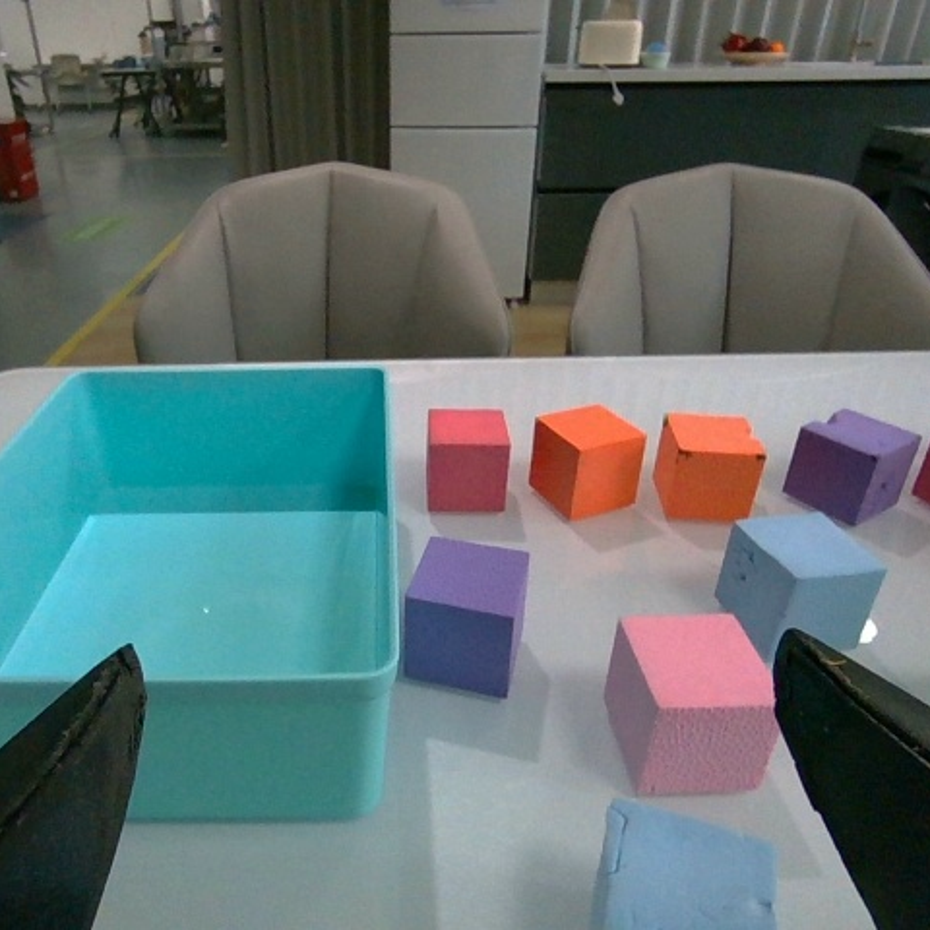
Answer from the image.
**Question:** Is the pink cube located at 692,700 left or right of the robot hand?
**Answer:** right

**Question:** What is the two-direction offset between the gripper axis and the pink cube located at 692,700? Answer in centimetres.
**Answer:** 13.5 right / 18.6 down

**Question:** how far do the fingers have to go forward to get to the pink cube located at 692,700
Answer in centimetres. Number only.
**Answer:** 16.7

